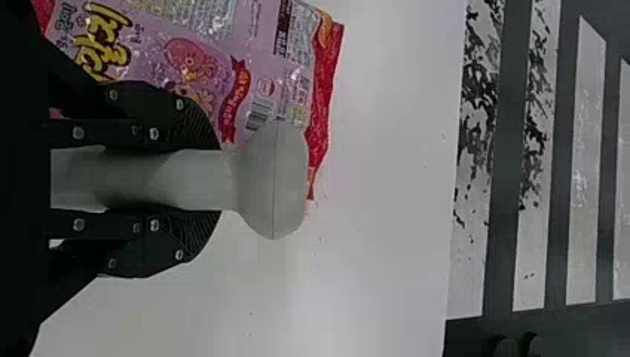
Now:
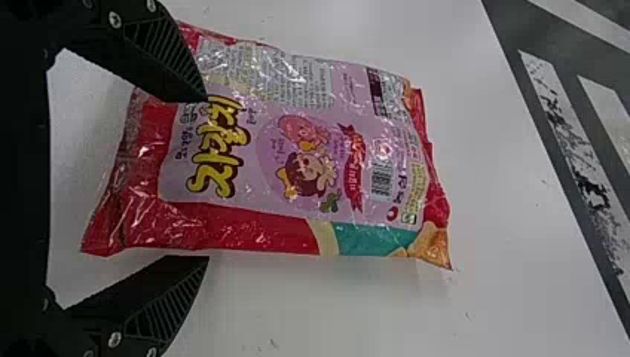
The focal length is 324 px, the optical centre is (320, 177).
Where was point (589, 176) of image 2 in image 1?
[539, 123]
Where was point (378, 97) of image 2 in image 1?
[283, 33]
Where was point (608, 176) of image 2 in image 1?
[554, 127]
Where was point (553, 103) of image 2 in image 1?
[541, 41]
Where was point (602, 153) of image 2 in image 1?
[561, 105]
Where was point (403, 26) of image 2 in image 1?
out of view
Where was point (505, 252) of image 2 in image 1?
[377, 190]
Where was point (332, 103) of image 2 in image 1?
[230, 32]
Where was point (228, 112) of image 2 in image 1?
[109, 26]
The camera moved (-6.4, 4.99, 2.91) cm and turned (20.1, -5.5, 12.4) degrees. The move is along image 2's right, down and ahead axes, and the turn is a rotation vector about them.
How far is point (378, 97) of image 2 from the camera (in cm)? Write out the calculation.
Same point in image 1: (283, 33)
Lens distortion: small
With the camera's turn undone = (283, 33) rotated by (-20.1, 5.5, -12.4) degrees = (300, 162)
Disparity in x = 300 − 378 = -78 px
Pixels from centre = 300 − 320 = -20 px
Depth = (focal length × move right − pixels from centre × move ahead) ÷ disparity = (324 × (-6.4) − (-20) × 2.91) ÷ (-78) = (-2073.6 − (-58.2)) ÷ (-78) = -2015.4 ÷ (-78) = 25.8 cm
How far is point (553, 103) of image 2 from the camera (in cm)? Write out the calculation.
Same point in image 1: (541, 41)
Lens distortion: small
With the camera's turn undone = (541, 41) rotated by (-20.1, 5.5, -12.4) degrees = (541, 112)
Disparity in x = 541 − 553 = -12 px
Pixels from centre = 541 − 320 = 221 px
Depth = (focal length × move right − pixels from centre × move ahead) ÷ disparity = (324 × (-6.4) − 221 × 2.91) ÷ (-12) = (-2073.6 − 643.11) ÷ (-12) = -2716.71 ÷ (-12) = 226.4 cm
